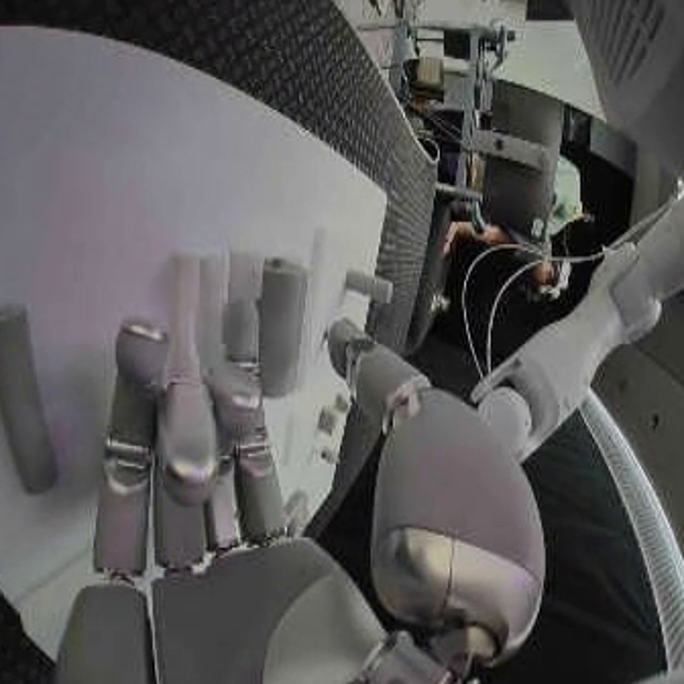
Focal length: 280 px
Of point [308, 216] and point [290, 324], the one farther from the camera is point [308, 216].
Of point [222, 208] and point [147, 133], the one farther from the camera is point [222, 208].
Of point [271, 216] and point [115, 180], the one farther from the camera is point [271, 216].
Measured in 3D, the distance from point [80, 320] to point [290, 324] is 9.7 cm.
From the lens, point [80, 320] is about 6.6 cm away.
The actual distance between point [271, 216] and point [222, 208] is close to 3.7 cm.
